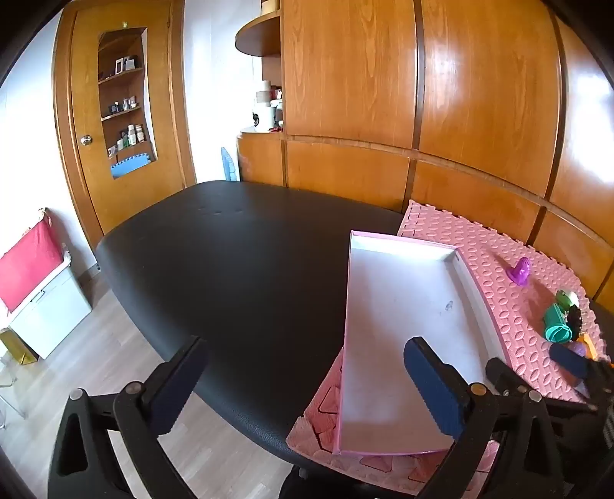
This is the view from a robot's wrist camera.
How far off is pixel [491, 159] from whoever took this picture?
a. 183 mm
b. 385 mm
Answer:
b
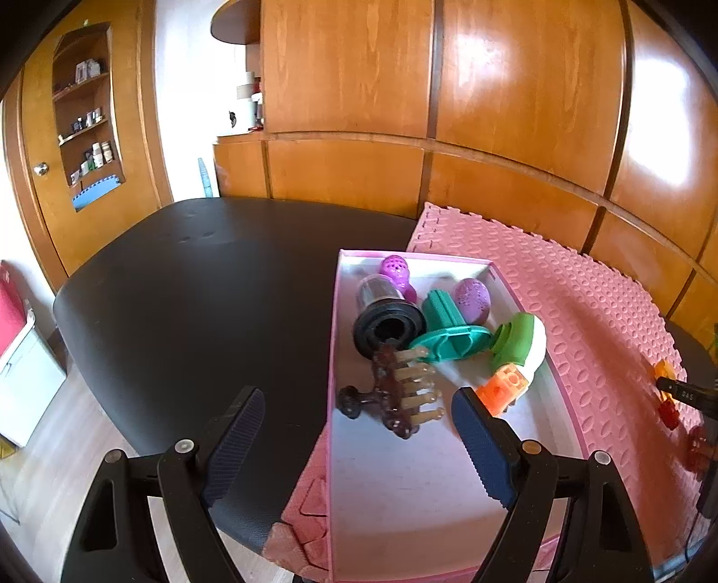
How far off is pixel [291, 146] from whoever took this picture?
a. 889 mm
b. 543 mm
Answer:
b
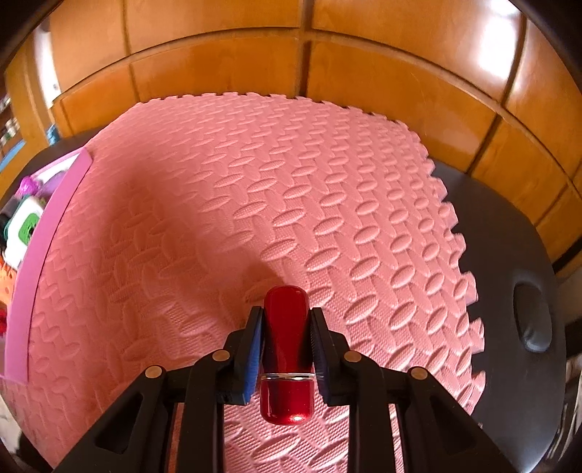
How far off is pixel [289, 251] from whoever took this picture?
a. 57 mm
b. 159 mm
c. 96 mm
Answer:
b
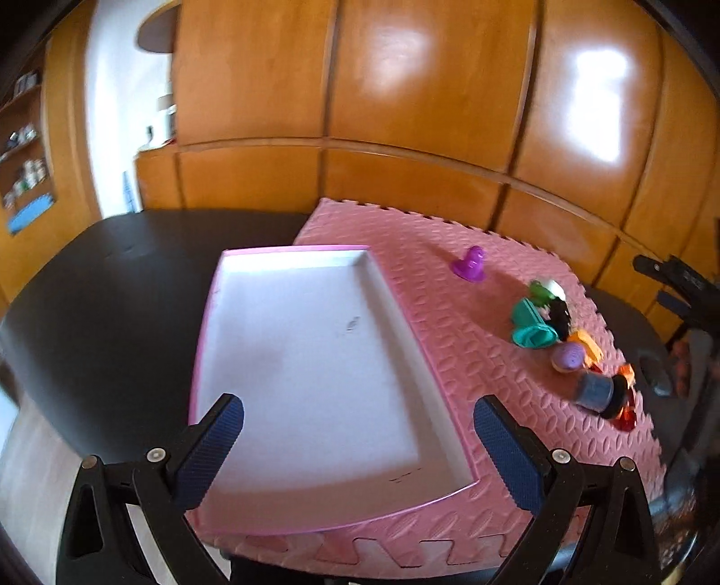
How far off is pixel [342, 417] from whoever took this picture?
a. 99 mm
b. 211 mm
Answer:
b
